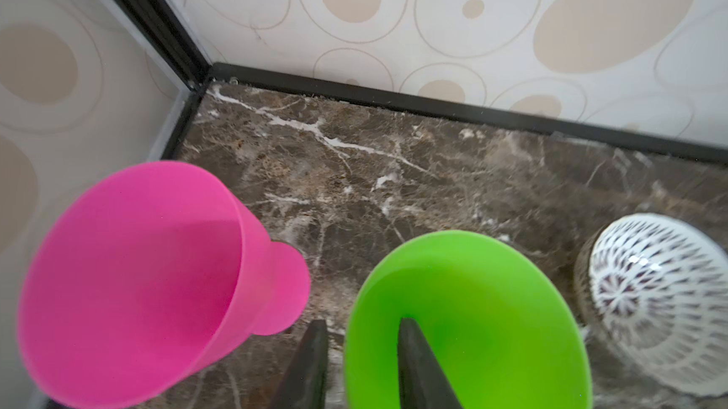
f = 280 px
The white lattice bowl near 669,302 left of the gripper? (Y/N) N
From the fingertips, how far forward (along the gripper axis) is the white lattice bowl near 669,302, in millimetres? Approx. 100 millimetres
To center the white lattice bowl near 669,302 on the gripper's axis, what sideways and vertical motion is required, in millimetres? 254 millimetres to the right, 105 millimetres down
